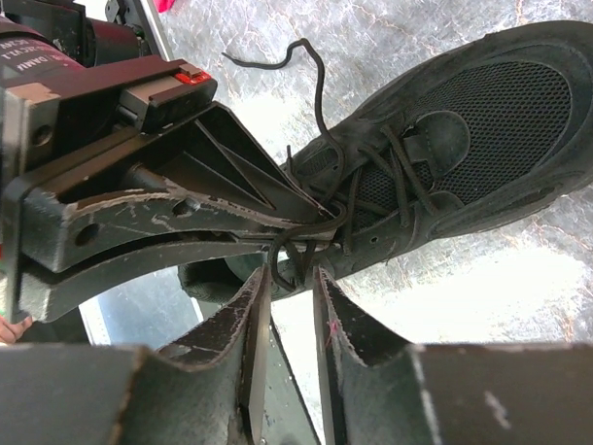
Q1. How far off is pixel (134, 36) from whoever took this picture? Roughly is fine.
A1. Approx. 441 mm

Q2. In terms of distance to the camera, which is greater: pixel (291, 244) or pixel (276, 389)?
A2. Pixel (276, 389)

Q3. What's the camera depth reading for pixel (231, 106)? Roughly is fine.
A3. Approx. 376 mm

